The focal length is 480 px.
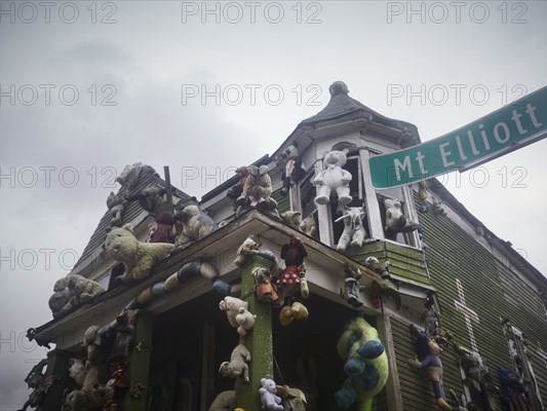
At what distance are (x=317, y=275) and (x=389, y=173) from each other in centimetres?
180

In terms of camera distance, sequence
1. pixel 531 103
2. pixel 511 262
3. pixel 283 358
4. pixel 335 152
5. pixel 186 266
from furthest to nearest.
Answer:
pixel 511 262 → pixel 335 152 → pixel 283 358 → pixel 186 266 → pixel 531 103

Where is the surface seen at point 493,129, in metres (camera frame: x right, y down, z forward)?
(2.36, -0.81, 5.14)

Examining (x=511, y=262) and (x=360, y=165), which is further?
(x=511, y=262)

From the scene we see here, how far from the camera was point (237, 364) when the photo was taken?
5.21m

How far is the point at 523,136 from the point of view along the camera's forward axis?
491cm

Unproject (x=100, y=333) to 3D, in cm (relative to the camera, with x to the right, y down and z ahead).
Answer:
(-273, 202, 766)

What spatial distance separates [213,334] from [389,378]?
3.31m

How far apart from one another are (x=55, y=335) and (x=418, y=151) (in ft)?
25.2

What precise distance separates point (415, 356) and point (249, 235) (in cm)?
366

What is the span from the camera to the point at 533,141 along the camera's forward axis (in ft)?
16.0

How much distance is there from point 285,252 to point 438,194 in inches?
283

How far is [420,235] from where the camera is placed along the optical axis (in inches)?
383

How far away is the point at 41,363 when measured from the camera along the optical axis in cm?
932

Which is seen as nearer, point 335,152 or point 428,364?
point 428,364

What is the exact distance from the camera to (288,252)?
241 inches

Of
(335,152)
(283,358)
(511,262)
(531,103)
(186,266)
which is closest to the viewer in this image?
(531,103)

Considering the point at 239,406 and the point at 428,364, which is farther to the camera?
the point at 428,364

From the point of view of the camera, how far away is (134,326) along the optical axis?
24.3 feet

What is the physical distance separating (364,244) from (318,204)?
1317 mm

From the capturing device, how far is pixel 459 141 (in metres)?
5.40

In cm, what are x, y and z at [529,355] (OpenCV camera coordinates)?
(689, 402, 1287)

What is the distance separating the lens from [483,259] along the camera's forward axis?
13410mm
